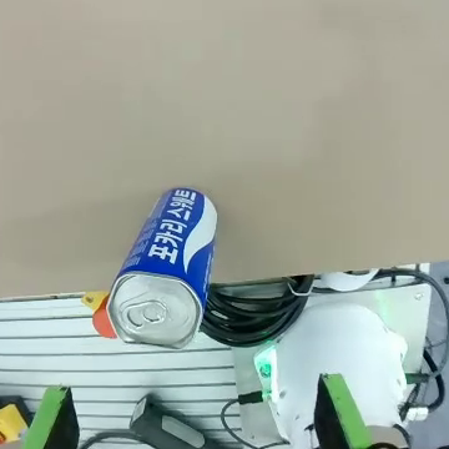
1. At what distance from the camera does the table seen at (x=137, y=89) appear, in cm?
29.2 cm
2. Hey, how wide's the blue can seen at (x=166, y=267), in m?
0.046 m
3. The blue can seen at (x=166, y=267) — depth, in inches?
8.8 in
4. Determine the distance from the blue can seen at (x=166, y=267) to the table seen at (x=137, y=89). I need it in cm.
13.8 cm
